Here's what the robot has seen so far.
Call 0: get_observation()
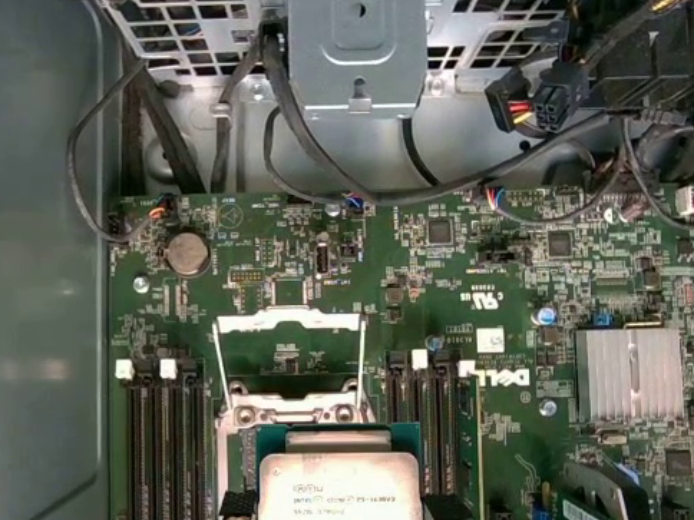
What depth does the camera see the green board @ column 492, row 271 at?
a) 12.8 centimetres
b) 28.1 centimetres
b)
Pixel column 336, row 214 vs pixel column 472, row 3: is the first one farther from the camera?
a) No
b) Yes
b)
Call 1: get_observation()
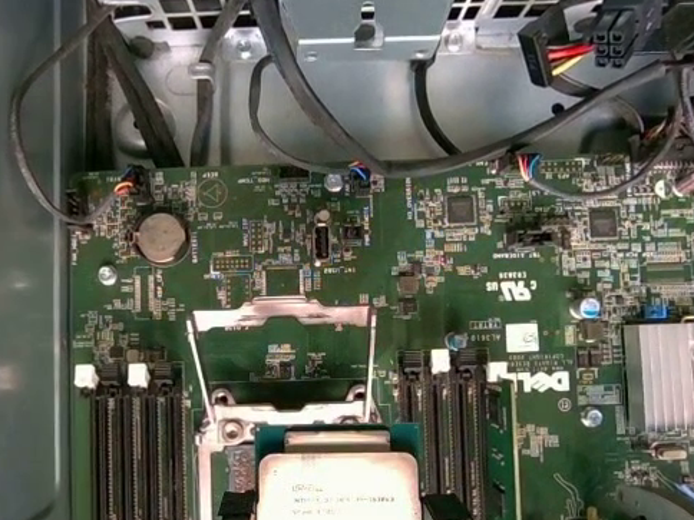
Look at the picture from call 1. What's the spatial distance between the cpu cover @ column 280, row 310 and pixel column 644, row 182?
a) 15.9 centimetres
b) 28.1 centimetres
a)
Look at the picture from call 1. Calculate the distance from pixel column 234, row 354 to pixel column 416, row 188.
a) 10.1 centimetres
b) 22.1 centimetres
a)
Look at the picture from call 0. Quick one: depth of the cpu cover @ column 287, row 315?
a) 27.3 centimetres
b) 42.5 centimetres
a)
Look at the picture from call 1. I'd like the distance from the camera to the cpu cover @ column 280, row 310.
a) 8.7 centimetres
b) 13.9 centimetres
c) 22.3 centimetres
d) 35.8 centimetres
c)
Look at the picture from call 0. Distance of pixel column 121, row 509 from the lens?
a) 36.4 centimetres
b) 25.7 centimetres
b)
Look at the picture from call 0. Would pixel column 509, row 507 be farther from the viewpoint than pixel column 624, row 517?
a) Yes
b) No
a)
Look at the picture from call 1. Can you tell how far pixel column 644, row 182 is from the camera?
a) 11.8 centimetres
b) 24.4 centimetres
b)
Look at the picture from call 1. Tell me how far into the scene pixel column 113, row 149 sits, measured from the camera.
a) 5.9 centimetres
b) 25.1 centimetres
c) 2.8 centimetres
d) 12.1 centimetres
b)
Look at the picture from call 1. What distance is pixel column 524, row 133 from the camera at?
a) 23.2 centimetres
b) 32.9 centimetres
a)
